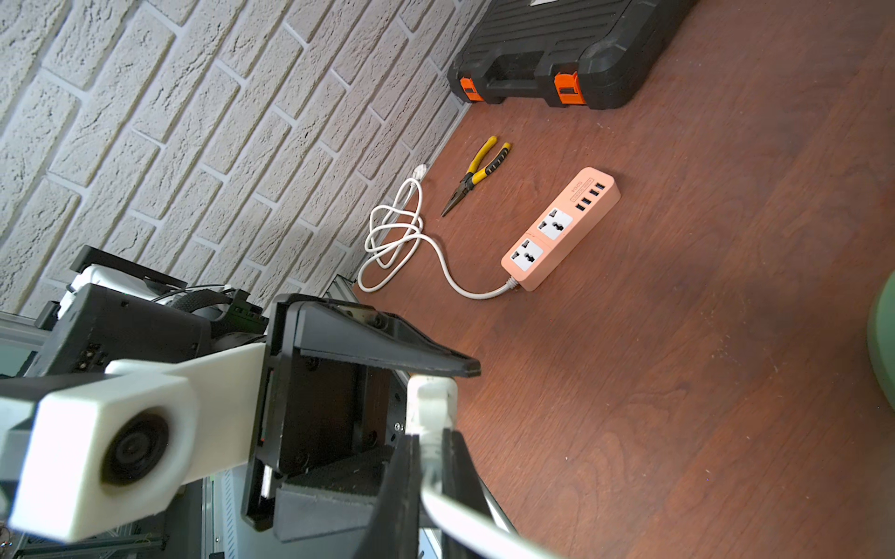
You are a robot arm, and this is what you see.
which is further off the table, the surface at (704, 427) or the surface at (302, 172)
surface at (302, 172)
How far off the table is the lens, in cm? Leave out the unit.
36.7
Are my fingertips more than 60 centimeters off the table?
no
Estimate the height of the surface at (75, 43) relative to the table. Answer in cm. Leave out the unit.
49.9
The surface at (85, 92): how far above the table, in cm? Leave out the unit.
47.2
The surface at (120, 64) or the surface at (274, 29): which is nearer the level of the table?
surface at (274, 29)
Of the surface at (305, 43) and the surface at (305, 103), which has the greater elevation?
surface at (305, 43)
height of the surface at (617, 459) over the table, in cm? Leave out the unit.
0.0
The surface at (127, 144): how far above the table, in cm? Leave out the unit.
41.2
